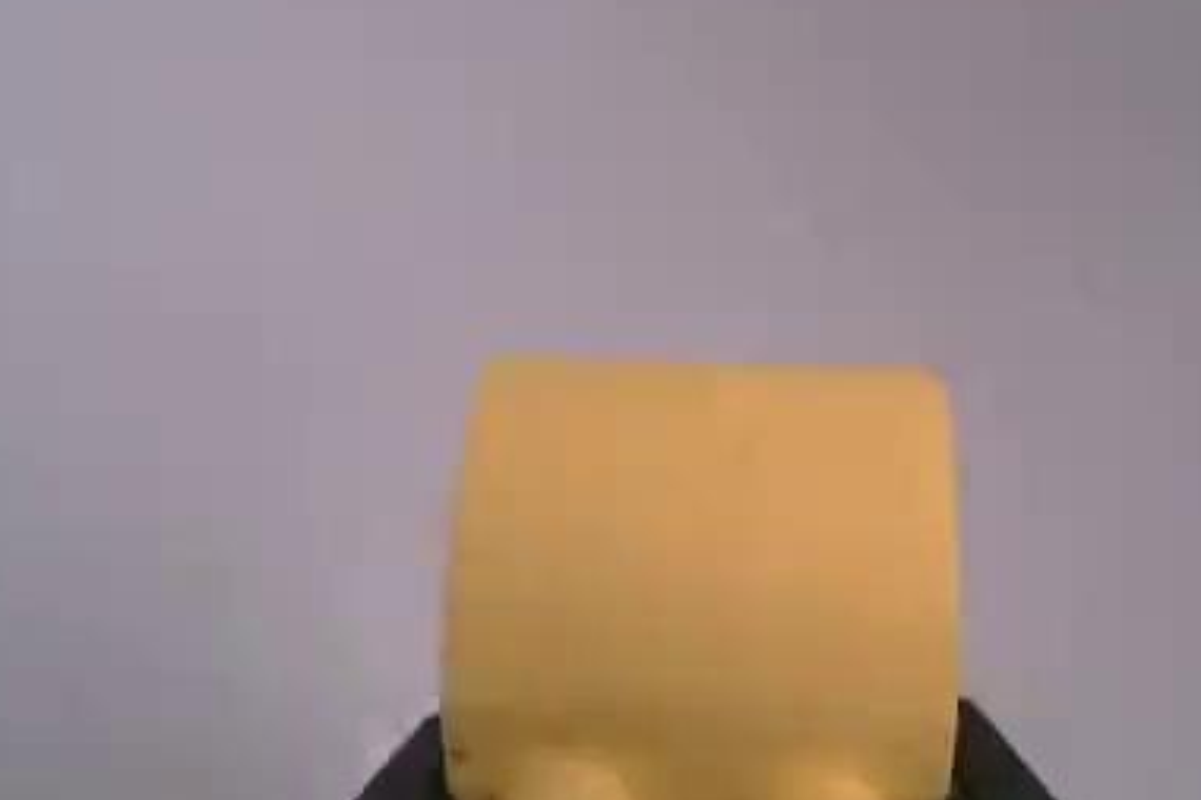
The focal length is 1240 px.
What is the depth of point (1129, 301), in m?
0.366
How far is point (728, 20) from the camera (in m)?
0.352
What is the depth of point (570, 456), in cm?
8.7
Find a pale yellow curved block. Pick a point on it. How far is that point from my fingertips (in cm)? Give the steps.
Where the fingertips would meet: at (700, 773), depth: about 9.5 cm
Pale yellow curved block: at (700, 652), depth: about 8.1 cm
Ahead = object depth - fingertip depth = 8.1 - 9.5 = -1.4 cm
Right of the fingertips: about 0.0 cm
Down from the fingertips: about -1.3 cm
Distance = sqrt(ahead^2 + right^2 + down^2) = sqrt((-1.4)^2 + 0.0^2 + (-1.3)^2) = 1.9 cm
